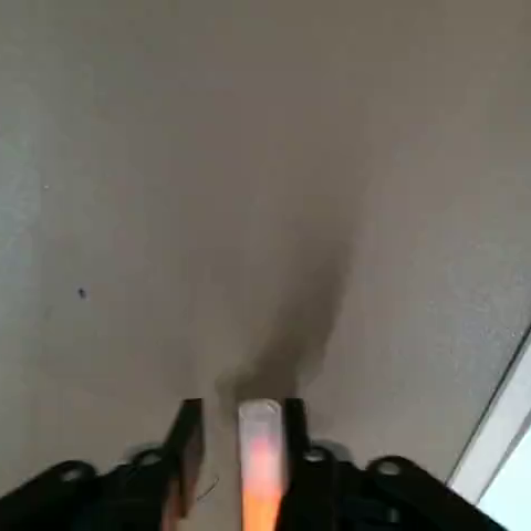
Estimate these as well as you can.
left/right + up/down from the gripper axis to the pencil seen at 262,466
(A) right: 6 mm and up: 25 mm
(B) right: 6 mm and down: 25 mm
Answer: (B) right: 6 mm and down: 25 mm
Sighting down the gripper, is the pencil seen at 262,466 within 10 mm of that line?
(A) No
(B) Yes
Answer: (A) No
